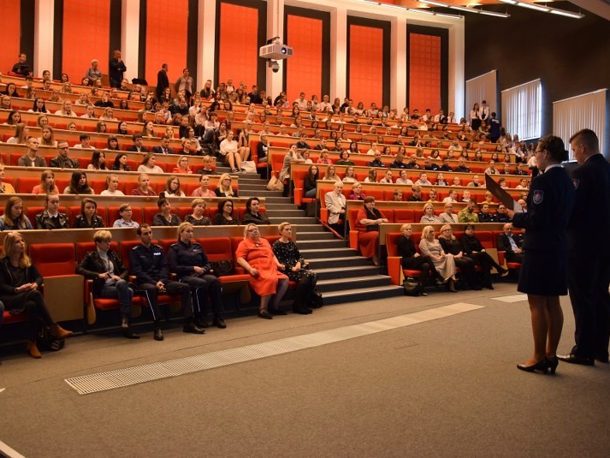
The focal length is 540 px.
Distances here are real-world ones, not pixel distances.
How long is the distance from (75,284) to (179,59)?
11749mm

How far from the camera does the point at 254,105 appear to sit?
12.4 m

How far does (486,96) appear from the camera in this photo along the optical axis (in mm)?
17068

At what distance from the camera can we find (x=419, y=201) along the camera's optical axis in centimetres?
832

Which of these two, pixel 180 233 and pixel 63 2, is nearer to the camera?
pixel 180 233

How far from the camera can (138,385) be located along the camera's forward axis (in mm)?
2948

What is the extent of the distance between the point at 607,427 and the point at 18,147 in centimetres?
656

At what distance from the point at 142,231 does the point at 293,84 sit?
41.2ft

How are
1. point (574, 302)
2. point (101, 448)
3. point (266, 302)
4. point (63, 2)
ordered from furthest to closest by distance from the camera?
point (63, 2) > point (266, 302) > point (574, 302) > point (101, 448)

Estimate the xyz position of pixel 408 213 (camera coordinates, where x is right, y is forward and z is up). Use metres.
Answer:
(1.52, 7.90, 0.23)

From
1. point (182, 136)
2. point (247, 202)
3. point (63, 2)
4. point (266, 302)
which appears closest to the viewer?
point (266, 302)

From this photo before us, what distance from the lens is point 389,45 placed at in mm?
17596

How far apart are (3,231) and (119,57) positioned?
30.4ft

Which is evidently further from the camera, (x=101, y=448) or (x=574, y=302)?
(x=574, y=302)

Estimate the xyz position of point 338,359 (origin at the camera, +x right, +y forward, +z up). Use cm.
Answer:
(21, 343, -83)

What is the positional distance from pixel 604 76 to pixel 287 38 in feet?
28.5

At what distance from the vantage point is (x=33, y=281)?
13.1 ft

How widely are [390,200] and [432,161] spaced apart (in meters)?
3.29

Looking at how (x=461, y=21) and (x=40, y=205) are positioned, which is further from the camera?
(x=461, y=21)

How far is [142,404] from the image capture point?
104 inches

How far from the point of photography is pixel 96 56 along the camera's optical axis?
44.5 feet

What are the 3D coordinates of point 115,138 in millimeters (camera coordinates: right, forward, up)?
(-2662, 7507, 1277)

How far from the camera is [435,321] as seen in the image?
4.67m
